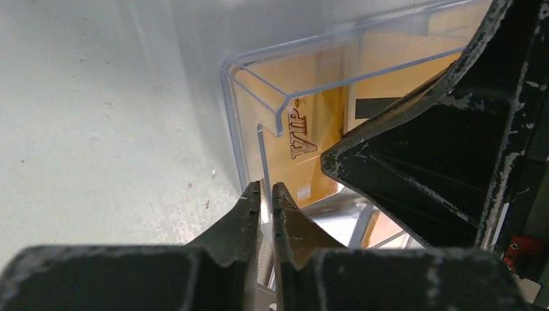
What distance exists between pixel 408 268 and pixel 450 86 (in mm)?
79

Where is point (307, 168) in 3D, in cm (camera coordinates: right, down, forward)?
(1.8, 0.7, 17.5)

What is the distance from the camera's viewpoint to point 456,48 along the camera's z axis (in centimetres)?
21.1

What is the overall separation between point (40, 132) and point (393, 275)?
14.5cm

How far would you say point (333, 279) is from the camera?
3.3 centimetres

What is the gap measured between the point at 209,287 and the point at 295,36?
0.140 m

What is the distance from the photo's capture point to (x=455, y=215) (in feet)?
0.395

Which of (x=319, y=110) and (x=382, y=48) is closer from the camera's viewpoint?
(x=319, y=110)

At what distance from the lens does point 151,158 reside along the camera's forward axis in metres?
0.155

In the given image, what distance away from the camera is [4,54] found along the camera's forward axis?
0.112 meters

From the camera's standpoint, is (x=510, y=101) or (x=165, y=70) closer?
(x=510, y=101)

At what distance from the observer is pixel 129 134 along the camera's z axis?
0.477ft

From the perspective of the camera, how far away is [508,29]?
7.8cm

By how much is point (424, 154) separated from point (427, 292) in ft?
0.315

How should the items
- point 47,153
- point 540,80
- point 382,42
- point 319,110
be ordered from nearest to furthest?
1. point 540,80
2. point 47,153
3. point 319,110
4. point 382,42

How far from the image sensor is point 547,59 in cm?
7.1

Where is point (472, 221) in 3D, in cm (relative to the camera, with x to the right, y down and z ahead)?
(7.0, 2.3, 11.6)

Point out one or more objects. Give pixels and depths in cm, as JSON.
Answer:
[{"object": "card marked VIP", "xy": [310, 117], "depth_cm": 16.0}]
